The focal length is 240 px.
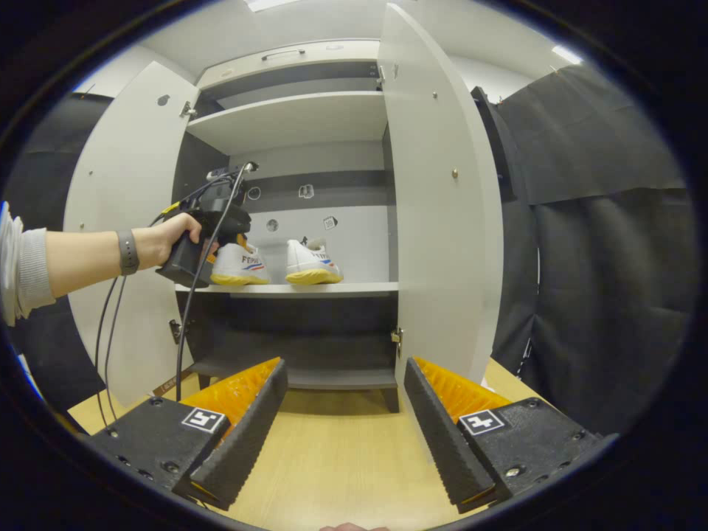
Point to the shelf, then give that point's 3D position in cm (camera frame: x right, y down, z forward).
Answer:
(351, 289), at (-0.4, 4.5, 38.6)

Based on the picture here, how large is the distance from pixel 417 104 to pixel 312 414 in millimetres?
657

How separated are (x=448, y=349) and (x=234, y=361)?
47.6 cm

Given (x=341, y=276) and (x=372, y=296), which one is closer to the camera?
(x=341, y=276)

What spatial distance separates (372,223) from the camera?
65.1cm

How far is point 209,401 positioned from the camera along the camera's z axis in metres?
0.08

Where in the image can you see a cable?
(184, 327)

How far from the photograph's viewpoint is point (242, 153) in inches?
25.15

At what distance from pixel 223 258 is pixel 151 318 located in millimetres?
211

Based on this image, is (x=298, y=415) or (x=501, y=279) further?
(x=298, y=415)

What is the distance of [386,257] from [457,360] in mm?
510

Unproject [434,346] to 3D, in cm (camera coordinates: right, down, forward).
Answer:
(8.1, 9.1, 21.3)

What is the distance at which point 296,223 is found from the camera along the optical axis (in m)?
0.66

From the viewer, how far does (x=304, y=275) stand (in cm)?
36.7

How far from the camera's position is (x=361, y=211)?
649 mm

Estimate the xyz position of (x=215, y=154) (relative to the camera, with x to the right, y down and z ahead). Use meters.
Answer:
(-0.420, -0.394, 0.557)

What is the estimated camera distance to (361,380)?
0.40 meters

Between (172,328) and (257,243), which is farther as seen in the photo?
(257,243)

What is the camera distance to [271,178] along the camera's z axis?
0.65 metres
